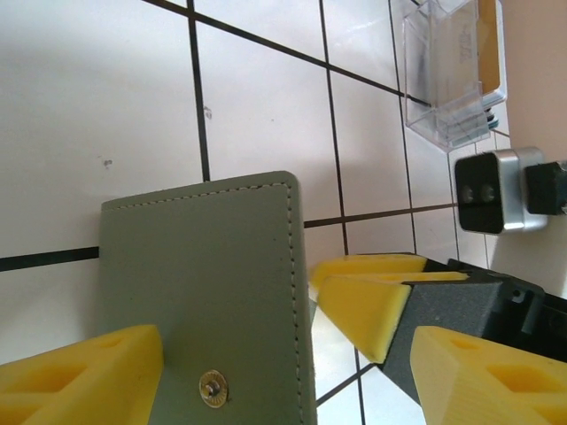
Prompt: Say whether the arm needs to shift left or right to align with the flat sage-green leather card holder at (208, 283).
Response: Should be left.

